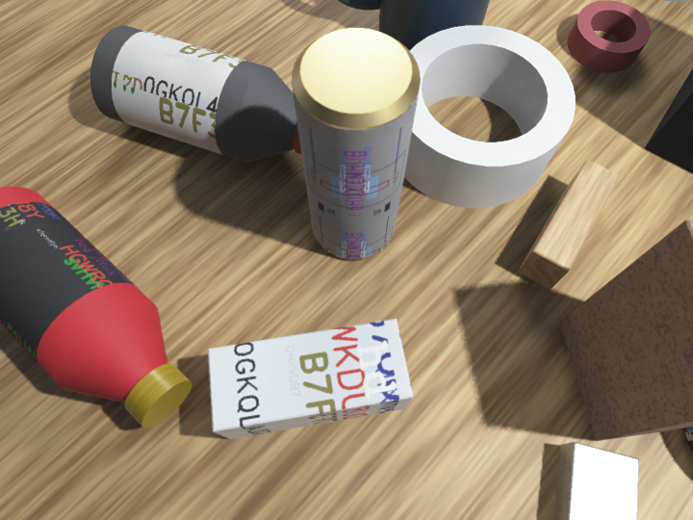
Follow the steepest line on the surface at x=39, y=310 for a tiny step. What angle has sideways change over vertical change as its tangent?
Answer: 74°
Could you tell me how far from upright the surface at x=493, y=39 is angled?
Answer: 89°
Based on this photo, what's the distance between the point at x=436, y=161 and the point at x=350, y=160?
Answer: 98 mm
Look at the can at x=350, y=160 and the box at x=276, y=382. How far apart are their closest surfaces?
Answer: 51 mm
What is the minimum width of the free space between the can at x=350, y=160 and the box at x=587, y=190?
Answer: 79 mm
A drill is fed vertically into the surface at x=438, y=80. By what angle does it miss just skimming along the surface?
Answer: 0°
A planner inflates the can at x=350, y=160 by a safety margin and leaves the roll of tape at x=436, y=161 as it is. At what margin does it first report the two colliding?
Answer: 22 mm
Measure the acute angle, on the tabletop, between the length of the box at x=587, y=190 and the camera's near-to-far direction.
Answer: 35°
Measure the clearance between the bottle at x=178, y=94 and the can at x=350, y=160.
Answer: 14 mm
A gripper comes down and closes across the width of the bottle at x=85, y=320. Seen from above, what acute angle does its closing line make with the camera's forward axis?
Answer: 41°
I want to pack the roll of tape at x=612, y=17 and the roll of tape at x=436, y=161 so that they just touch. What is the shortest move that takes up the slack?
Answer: 59 mm
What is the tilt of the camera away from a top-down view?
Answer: 24°
